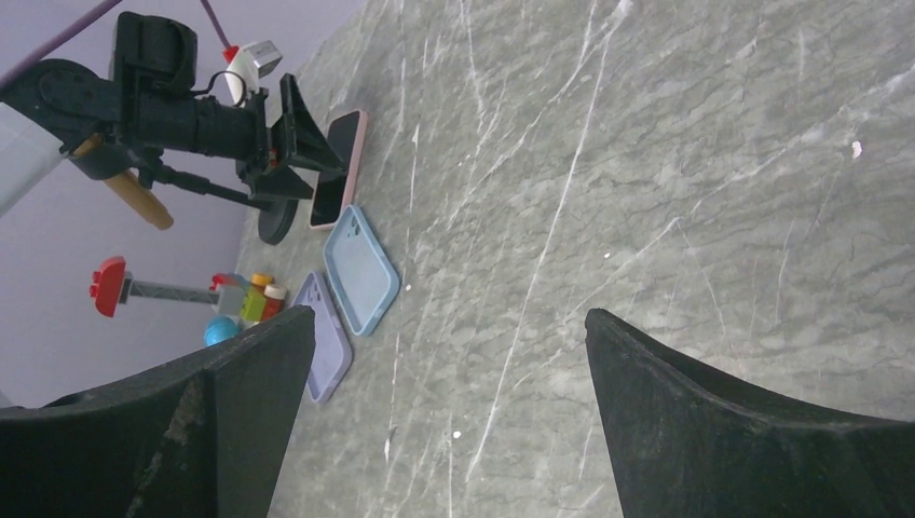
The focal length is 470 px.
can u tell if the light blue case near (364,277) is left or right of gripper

Left.

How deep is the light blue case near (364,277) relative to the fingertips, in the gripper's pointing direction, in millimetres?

~216 millimetres.

